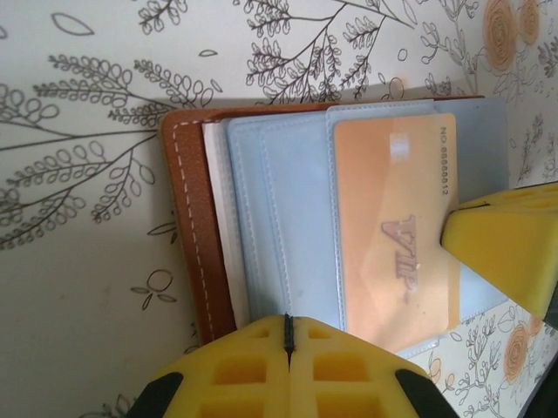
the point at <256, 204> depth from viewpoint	0.09m
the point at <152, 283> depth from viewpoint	0.08m
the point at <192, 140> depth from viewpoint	0.08m
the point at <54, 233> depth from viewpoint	0.07m
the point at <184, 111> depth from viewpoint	0.08m
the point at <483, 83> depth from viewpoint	0.17m
